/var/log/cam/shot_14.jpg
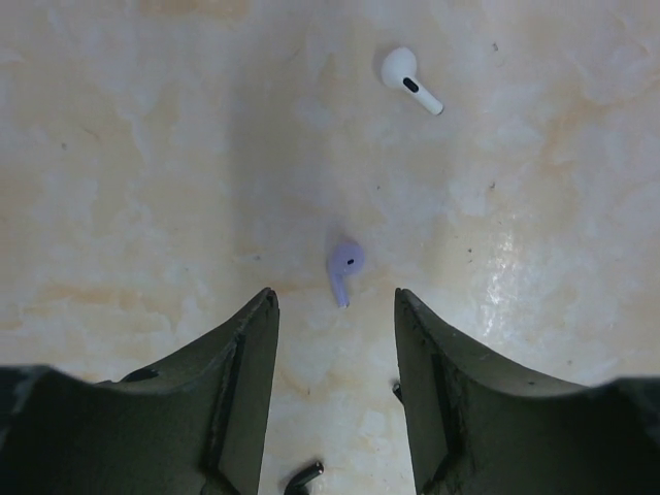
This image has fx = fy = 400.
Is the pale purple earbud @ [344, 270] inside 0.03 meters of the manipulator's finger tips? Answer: Nope
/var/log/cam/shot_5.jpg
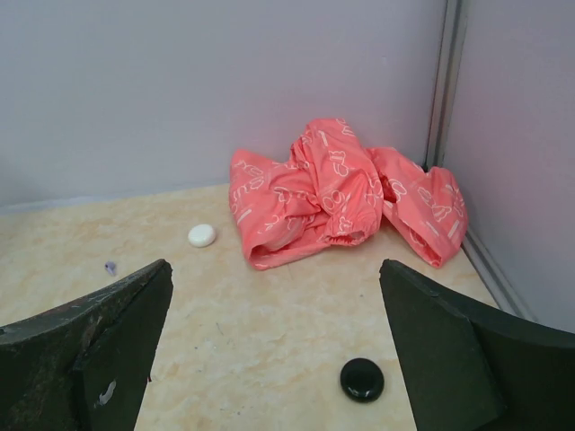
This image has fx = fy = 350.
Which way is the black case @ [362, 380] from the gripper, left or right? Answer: Confirmed: right.
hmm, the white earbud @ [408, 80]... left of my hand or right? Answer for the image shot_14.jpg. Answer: Right, I think.
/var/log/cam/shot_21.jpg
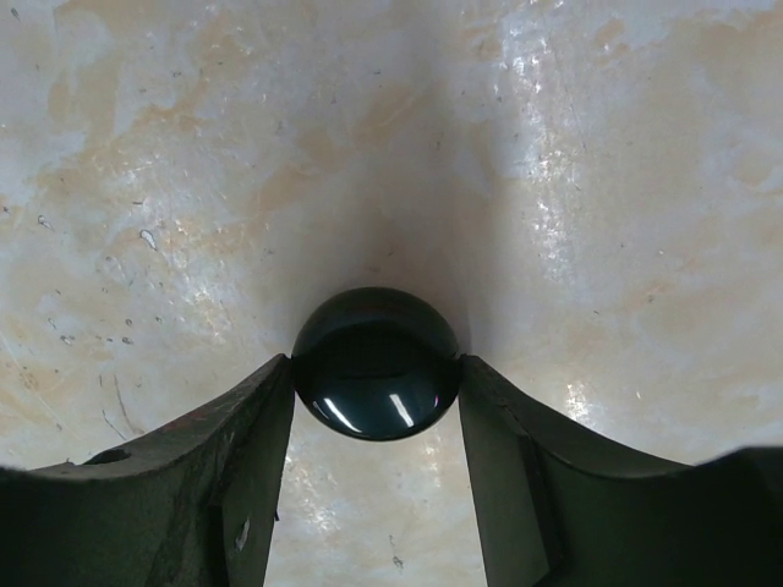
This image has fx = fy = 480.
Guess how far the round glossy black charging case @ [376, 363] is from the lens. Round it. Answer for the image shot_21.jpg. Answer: 0.13 meters or so.
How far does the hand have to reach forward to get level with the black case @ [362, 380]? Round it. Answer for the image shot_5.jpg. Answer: 0.03 meters forward.
